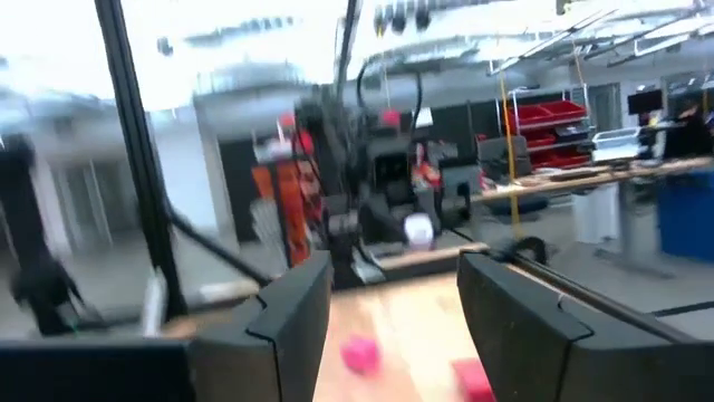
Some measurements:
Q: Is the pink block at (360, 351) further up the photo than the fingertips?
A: no
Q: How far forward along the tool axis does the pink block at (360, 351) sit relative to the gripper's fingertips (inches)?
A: 10.8
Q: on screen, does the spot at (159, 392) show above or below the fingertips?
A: below
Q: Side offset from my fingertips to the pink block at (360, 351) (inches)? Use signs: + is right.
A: -0.4
